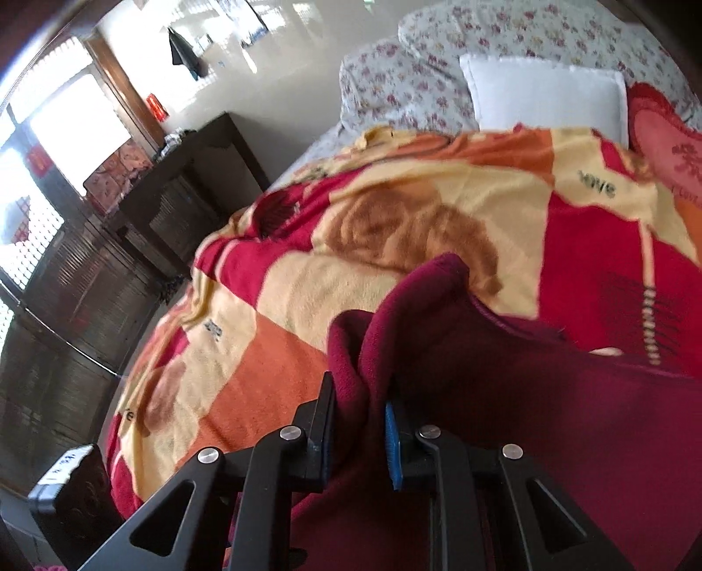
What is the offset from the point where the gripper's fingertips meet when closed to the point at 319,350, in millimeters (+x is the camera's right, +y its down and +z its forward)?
(-29, -4, 91)

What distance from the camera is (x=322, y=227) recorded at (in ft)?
1.00

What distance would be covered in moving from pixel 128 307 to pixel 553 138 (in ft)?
8.25

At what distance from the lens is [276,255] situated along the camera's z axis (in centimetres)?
28.6

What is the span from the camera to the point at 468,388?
119mm

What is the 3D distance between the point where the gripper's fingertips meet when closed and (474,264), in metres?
0.17

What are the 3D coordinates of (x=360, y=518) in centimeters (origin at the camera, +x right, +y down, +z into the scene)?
(0.4, 9.1, 9.4)

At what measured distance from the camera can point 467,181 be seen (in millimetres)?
241

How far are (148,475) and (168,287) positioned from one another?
198.3 centimetres

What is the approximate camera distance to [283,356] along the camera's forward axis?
24.2 cm

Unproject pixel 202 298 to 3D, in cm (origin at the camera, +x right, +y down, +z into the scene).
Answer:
(-22.5, -1.9, 36.1)

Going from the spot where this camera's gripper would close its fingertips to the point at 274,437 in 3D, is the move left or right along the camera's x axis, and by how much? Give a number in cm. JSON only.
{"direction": "left", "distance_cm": 2.4}

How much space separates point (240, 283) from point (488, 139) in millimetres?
384

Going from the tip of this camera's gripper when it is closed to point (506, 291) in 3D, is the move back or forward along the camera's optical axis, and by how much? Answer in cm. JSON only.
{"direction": "forward", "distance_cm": 8.1}

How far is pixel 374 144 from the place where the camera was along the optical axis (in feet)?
1.68

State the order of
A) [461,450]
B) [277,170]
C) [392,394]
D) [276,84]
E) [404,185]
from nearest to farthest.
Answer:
[461,450]
[392,394]
[404,185]
[276,84]
[277,170]

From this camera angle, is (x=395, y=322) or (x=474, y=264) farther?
(x=474, y=264)

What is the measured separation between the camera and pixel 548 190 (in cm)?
21.7

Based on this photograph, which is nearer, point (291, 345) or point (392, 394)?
point (392, 394)

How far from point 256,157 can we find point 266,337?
5.377 feet

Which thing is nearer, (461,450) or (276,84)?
(461,450)

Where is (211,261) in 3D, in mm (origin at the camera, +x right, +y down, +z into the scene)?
(-210, -75, 359)

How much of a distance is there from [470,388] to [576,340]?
0.444ft

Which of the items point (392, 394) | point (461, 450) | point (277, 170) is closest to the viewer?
point (461, 450)

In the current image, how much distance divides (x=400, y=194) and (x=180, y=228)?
7.329 ft

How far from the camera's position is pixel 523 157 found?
239 mm

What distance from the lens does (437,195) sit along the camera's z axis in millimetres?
250
